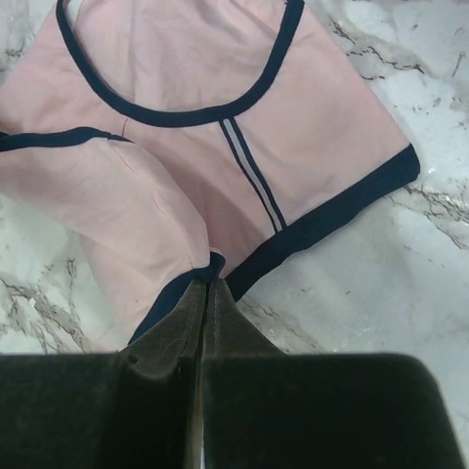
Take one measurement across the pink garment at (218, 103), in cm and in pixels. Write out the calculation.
True size: about 18.2 cm
Opposite edges: (61, 221), (322, 27)
Size in pixels = sqrt((322 - 61)^2 + (221 - 27)^2) = 325 px
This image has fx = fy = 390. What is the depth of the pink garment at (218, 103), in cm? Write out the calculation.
Distance from the camera = focal length * true size / size in pixels = 390 * 18.2 / 325 = 21.8 cm
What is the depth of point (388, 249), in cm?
19.4
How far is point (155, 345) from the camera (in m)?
0.084
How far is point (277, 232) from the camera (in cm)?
21.1
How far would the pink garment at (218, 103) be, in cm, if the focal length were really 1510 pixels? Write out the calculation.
Distance from the camera = focal length * true size / size in pixels = 1510 * 18.2 / 325 = 84.6 cm
